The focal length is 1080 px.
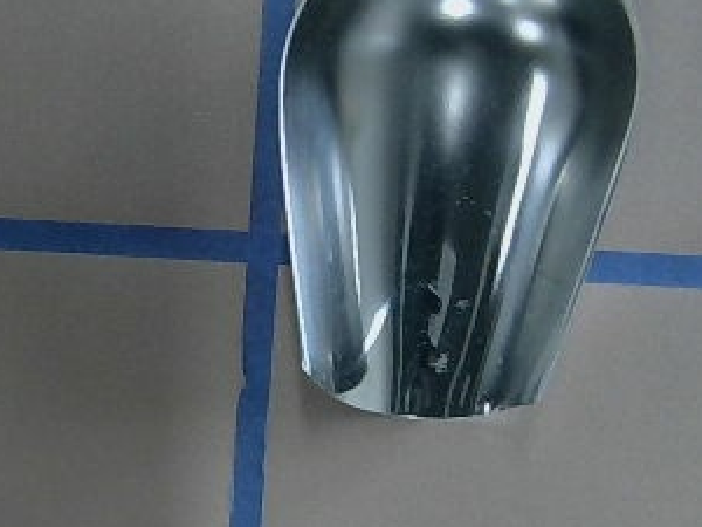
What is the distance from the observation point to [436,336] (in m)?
0.318

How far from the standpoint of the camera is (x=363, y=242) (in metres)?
0.313

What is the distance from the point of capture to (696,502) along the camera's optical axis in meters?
0.343

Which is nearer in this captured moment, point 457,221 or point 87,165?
point 457,221

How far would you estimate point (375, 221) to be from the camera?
0.312 m

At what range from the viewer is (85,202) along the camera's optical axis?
1.104 ft

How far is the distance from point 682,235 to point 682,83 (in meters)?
0.046

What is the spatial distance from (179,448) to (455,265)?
0.339 ft

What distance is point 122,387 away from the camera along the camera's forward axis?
336mm

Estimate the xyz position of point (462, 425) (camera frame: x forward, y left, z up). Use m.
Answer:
(0.340, -0.034, -0.050)

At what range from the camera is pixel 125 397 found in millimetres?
336

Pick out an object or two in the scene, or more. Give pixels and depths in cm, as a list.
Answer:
- metal scoop (455, 158): 30.8 cm

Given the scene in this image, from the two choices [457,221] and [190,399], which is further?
[190,399]

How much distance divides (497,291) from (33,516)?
6.28 inches

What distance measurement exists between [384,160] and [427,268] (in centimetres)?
3.3

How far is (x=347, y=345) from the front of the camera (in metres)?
0.319

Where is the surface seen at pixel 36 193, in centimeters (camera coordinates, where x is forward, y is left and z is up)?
(33.6, 10.0, 2.2)
